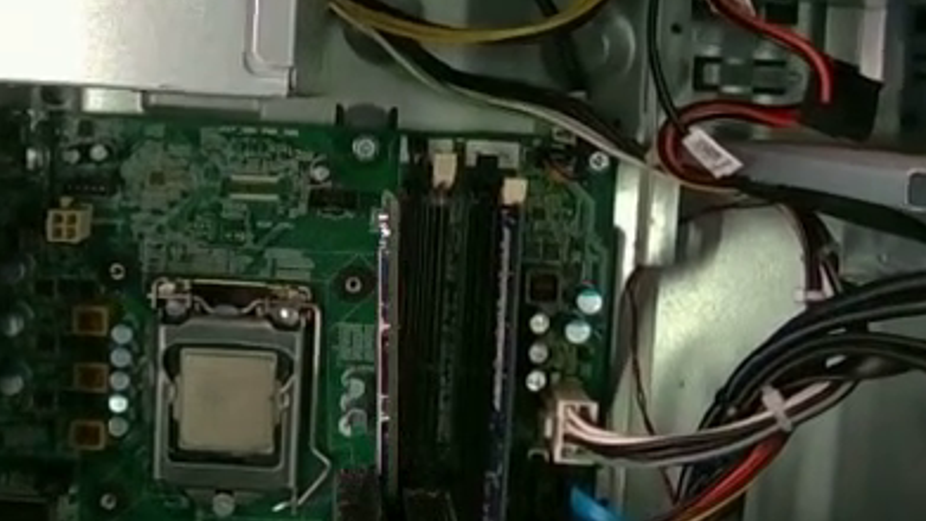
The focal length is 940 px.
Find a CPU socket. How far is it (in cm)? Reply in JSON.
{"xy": [233, 339], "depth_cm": 29.2}
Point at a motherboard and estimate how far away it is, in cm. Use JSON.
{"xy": [143, 354], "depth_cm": 29.8}
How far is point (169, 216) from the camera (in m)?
0.297
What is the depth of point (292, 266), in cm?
29.7
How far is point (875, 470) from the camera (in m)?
0.313
